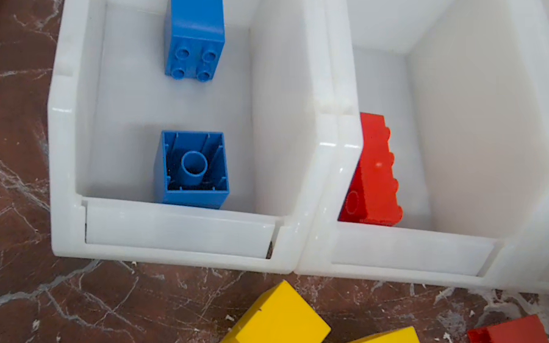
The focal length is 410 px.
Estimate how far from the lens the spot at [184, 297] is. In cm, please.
Roughly 21.4 centimeters.
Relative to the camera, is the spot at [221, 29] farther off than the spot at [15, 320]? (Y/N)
Y.
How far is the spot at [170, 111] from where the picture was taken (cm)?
Roughly 25.8 centimeters.
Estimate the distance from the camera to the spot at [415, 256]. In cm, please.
Roughly 23.3 centimeters.
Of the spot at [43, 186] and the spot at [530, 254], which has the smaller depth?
The spot at [43, 186].
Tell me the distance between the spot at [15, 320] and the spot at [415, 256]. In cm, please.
Roughly 20.8 centimeters.
